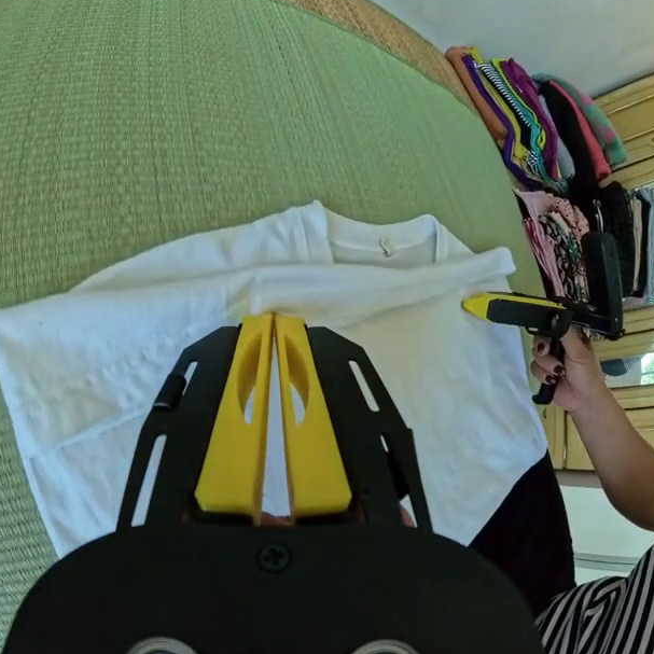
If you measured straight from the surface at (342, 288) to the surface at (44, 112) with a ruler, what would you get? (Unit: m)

0.328

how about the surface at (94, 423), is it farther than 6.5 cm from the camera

Yes.

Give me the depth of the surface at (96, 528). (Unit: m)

0.134

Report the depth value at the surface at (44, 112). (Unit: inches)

5.5

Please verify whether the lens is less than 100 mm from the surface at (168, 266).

No.

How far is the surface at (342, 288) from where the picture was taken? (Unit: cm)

29.3

